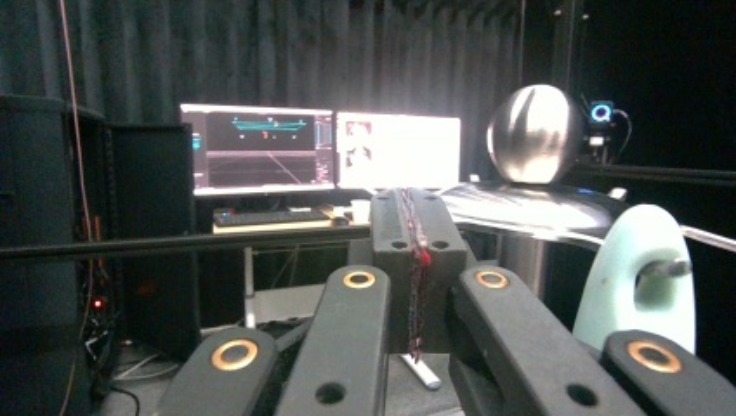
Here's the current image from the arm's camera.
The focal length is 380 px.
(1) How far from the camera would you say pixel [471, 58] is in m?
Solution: 2.28 meters
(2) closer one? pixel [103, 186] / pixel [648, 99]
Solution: Pixel [648, 99]
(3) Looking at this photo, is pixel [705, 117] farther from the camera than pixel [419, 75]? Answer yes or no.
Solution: No
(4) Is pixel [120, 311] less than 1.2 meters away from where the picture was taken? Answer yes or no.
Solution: No
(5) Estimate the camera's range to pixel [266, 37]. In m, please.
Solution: 1.84 meters
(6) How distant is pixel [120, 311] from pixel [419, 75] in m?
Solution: 1.95 meters
